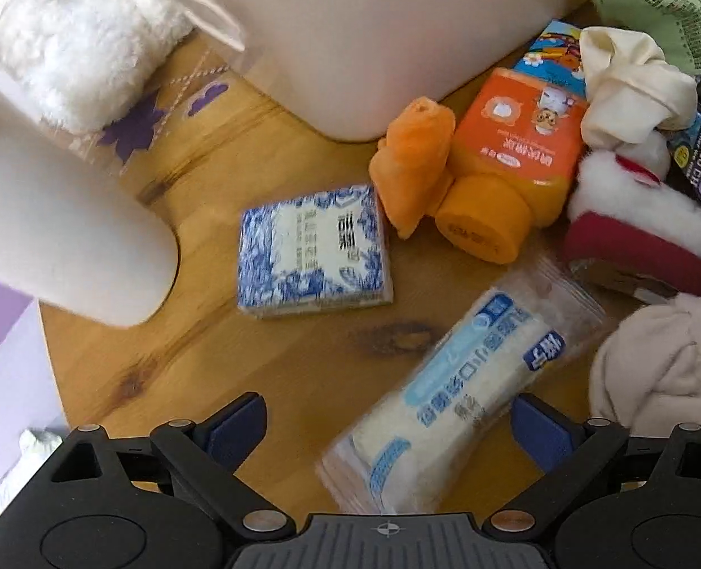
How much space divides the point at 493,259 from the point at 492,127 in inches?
2.21

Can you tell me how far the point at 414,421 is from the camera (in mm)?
147

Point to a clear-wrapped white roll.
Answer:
(461, 379)

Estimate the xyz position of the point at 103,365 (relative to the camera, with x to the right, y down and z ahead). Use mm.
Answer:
(-149, 46, 217)

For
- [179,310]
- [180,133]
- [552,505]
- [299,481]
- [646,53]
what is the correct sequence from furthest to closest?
[180,133], [179,310], [299,481], [646,53], [552,505]

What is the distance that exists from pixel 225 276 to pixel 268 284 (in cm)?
4.6

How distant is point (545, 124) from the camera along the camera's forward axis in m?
0.149

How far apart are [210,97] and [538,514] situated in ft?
0.980

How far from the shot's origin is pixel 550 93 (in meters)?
0.153

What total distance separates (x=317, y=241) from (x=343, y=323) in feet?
0.128

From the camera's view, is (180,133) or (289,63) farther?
(180,133)

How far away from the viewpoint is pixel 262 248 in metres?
0.183

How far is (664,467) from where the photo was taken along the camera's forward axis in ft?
0.201

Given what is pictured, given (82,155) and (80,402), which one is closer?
(80,402)

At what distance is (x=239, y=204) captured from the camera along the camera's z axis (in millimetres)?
225

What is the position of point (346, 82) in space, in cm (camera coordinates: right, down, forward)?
(-0.3, -8.5, 16.2)

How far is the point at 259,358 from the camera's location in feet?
0.632

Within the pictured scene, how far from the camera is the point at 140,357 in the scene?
0.691 feet
